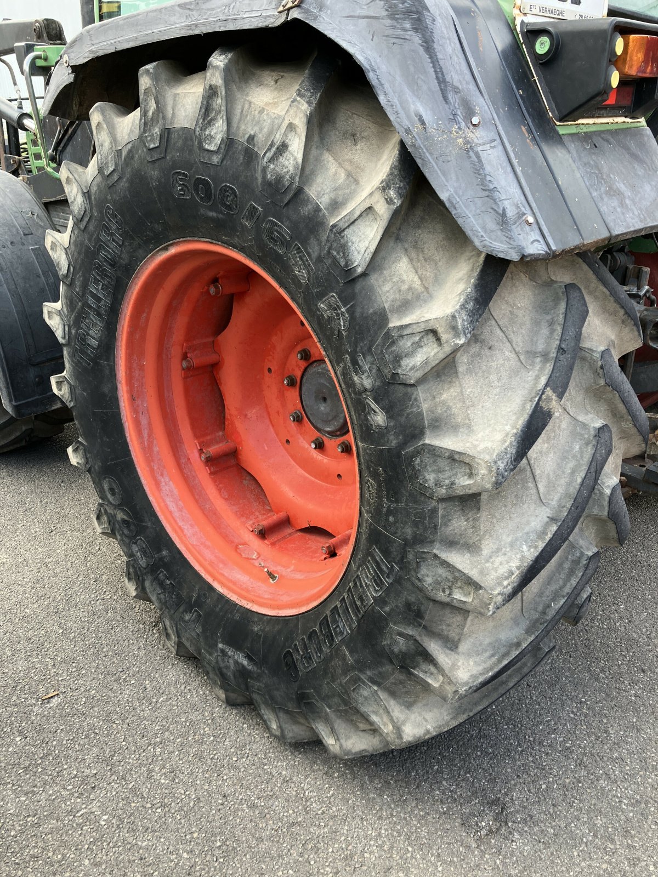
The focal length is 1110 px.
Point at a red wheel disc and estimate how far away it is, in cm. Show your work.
Pixel: (235, 427)
Opposite edges: (172, 245), (301, 611)
Size in the image = sqrt((301 - 172)**2 + (611 - 245)**2) = 388 px
Real size ~ 94.2 cm
Distance = focal length * real size / size in the image = 1110 * 94.2 / 388 = 269.5 cm
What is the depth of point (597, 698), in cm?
257.7
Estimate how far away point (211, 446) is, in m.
2.818
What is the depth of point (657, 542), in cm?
316.9
